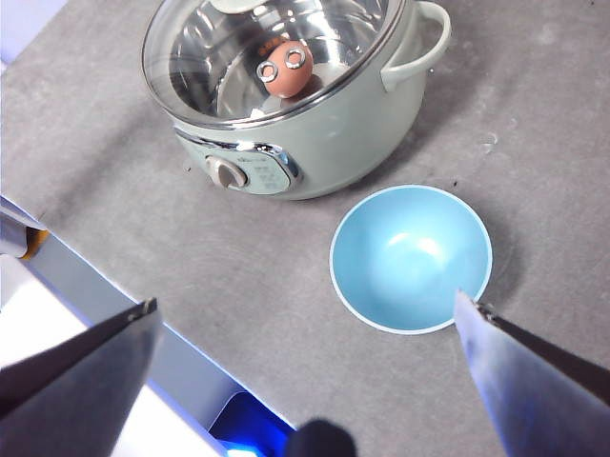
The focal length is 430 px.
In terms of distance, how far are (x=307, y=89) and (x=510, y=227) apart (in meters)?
0.239

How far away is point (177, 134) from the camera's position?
37.2cm

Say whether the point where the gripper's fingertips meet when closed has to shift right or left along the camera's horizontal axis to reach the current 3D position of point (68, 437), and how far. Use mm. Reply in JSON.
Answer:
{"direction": "left", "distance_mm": 49}

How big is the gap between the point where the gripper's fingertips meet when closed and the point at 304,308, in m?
0.265

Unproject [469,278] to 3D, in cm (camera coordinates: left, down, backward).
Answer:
(-11.9, 3.9, -32.7)

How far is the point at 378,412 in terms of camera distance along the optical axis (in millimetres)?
339

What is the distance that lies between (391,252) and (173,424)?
0.827 ft

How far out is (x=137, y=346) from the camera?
0.367 ft

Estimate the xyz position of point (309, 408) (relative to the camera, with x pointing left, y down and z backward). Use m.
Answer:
(0.003, 0.151, -0.356)

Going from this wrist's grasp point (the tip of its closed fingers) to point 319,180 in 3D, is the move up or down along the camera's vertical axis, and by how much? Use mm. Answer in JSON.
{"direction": "up", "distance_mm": 67}

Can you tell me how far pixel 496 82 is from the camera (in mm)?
429

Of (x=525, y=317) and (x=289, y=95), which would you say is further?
(x=289, y=95)

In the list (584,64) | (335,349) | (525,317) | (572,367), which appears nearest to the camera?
(572,367)

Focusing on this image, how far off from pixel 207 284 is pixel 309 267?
109mm

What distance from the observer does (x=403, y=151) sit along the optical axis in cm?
43.0

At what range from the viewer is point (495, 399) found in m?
0.112

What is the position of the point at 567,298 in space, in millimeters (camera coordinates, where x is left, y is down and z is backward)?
(-195, 55, -331)

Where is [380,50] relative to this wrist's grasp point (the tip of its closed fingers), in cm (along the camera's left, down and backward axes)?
(-5.0, -15.4, -17.9)

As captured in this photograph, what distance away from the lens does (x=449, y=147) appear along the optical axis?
1.366ft

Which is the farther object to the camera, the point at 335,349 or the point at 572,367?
the point at 335,349

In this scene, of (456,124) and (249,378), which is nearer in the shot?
(249,378)

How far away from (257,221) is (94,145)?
289 millimetres

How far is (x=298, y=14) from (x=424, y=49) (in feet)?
0.523

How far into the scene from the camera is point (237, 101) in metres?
0.444

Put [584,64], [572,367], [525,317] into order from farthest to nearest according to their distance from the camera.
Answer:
[584,64]
[525,317]
[572,367]

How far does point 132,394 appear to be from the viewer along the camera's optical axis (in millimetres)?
111

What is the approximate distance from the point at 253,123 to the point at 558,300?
0.269 meters
